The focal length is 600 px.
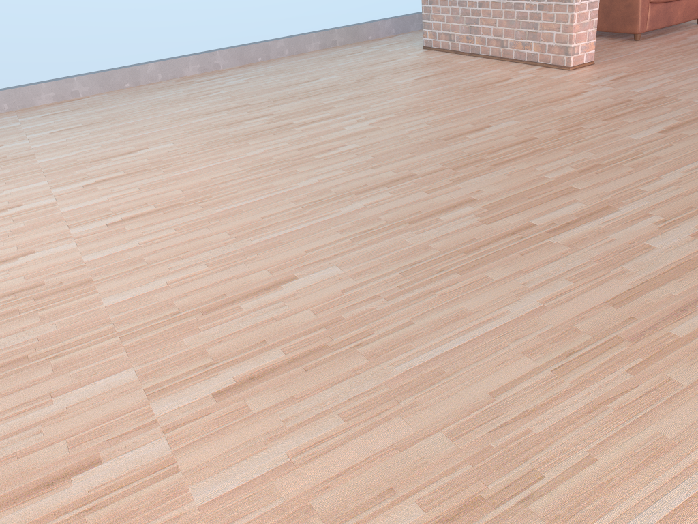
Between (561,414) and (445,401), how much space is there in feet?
0.70

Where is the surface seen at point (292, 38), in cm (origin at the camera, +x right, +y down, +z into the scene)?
(-46, -181, 491)

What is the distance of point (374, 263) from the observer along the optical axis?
1698 mm

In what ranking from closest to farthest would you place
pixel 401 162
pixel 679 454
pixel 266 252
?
pixel 679 454
pixel 266 252
pixel 401 162

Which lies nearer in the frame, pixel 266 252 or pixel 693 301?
pixel 693 301

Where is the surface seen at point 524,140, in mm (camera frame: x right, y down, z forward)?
(727, -504, 2504)

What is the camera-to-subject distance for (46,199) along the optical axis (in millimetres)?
2442

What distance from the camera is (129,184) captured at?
98.7 inches

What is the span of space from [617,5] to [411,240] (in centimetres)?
323

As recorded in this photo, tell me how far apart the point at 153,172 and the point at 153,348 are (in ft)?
4.51

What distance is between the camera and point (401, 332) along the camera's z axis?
1.40 metres

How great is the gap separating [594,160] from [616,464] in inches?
58.4

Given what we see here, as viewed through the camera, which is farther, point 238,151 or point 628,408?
point 238,151

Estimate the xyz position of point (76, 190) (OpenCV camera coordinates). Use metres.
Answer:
(-1.13, -0.30, 2.50)

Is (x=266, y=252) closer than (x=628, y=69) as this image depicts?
Yes

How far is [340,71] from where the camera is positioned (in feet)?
13.6

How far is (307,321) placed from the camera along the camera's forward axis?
1.47 meters

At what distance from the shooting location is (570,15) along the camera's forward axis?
11.2 feet

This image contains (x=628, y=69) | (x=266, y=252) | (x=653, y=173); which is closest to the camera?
(x=266, y=252)

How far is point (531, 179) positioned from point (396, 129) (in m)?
0.87

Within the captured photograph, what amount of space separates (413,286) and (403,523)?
0.72 m

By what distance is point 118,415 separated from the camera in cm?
124

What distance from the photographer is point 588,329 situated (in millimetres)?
1334
